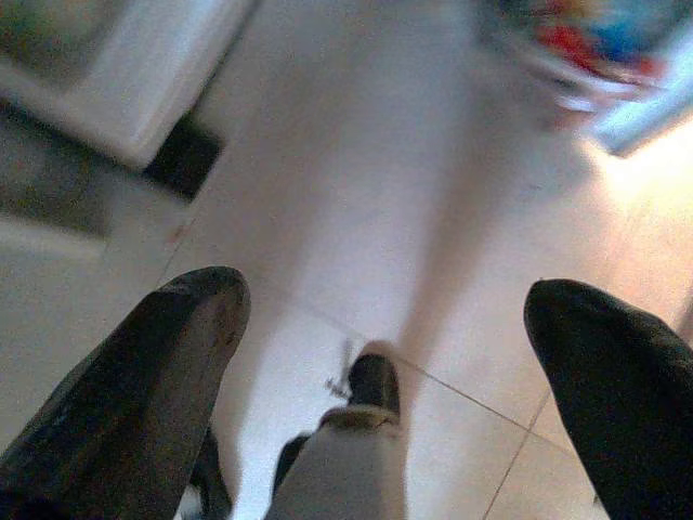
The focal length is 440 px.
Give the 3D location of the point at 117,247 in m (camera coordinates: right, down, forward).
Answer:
(-0.354, -0.011, 0.674)

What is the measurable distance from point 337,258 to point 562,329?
55.4cm

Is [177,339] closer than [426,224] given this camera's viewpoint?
Yes

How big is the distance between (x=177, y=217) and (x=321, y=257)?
0.231m

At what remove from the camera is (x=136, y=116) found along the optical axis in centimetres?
60.8

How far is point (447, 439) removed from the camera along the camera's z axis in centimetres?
60.7

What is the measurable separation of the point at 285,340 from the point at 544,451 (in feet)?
1.268

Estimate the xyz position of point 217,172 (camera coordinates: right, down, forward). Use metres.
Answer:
(-0.197, -0.125, 0.666)

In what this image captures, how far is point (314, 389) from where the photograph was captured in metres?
0.623

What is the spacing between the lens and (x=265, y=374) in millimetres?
631

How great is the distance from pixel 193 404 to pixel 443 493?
2.069ft

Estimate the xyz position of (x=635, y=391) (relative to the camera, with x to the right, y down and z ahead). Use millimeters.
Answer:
(44, 21, 67)

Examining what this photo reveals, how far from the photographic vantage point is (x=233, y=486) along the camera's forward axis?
0.619 meters

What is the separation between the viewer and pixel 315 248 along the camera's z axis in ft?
2.111

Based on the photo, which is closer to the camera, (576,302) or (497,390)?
(576,302)

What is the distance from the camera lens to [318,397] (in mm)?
620

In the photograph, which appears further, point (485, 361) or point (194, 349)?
point (485, 361)

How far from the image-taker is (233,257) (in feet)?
2.146

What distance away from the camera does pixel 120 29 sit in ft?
2.013

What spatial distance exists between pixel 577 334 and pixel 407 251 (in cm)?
54.9

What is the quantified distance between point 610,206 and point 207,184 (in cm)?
58.3
